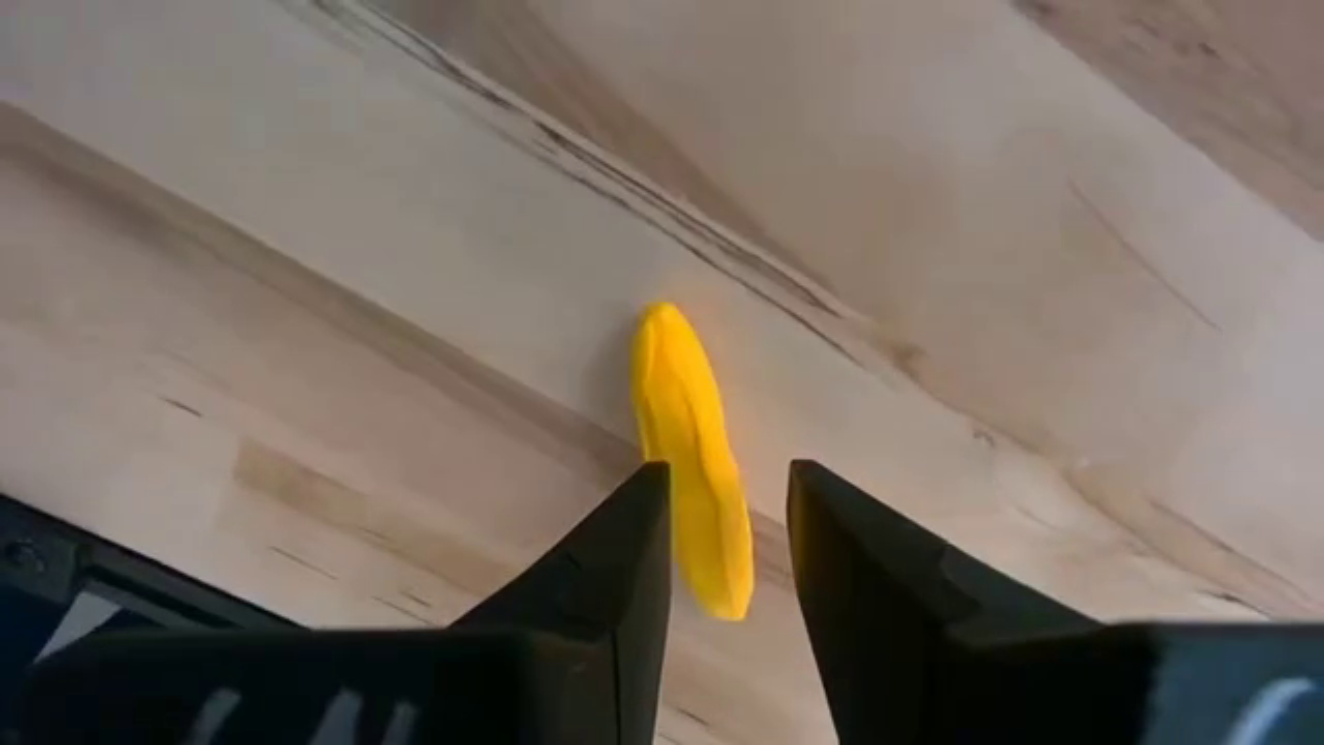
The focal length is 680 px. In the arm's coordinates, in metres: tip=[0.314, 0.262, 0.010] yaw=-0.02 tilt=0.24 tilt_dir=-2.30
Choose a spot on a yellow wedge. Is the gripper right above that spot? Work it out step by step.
Yellow wedge: pixel (689, 450)
Going straight down, the gripper lands at: (748, 434)
Offset right in the image ≈ -0.010 m
Offset up in the image ≈ 0.001 m
Image right, in the arm's axes = (cos(yaw), sin(yaw)) = (cos(-0.02), sin(-0.02)) = (1.000, -0.020)
Image up, in the arm's axes = (-sin(yaw), cos(yaw)) = (0.020, 1.000)
Move = offset right × image right + offset up × image up = -0.010 × (1.000, -0.020) + 0.001 × (0.020, 1.000) = (-0.010, 0.001) m
Goal = tip + move = (0.314, 0.262) + (-0.010, 0.001) = (0.304, 0.263) m
Length of the move = √((-0.010)² + 0.001²) = 0.010 m
Lined up (within 0.02 m)? 0.010 < 0.02, so yes
